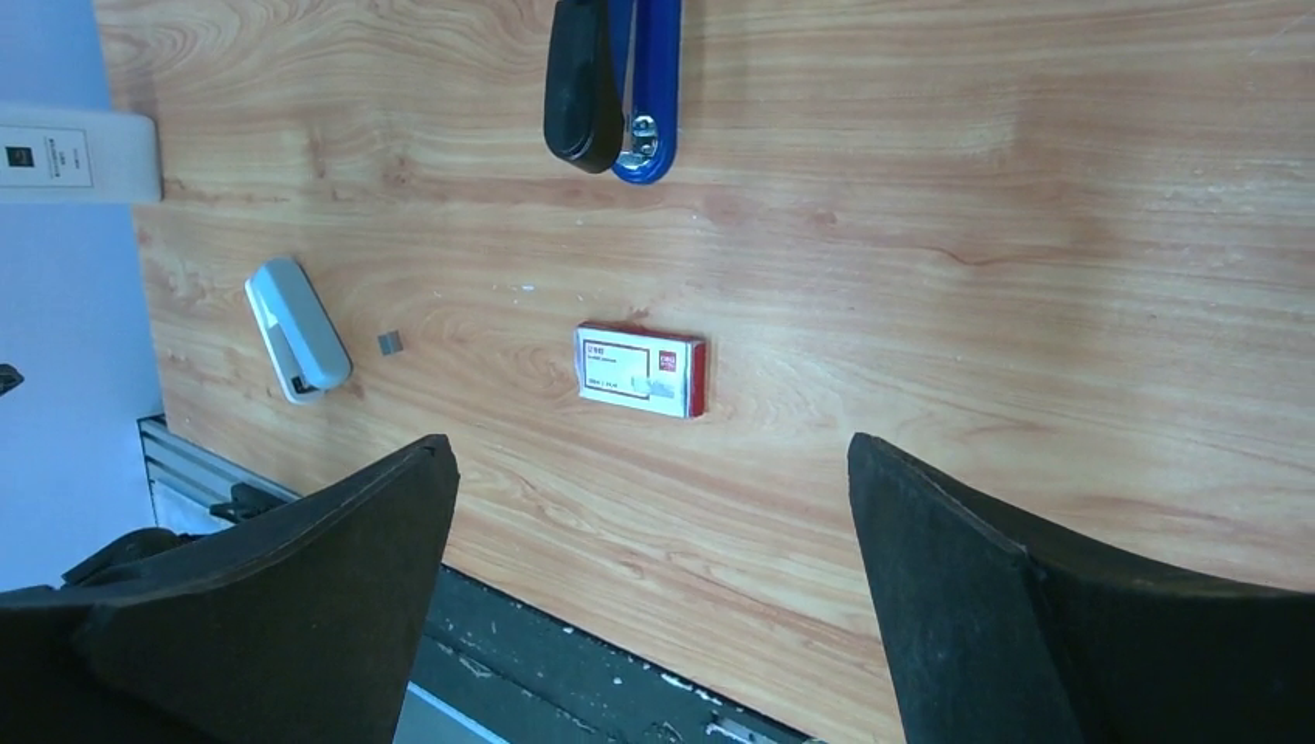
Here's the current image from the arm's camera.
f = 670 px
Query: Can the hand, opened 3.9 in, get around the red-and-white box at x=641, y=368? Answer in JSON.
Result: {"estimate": true}
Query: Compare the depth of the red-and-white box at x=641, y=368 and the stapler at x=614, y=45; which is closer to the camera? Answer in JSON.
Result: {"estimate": "stapler"}
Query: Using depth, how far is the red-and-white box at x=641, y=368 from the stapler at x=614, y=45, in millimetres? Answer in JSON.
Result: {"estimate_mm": 147}
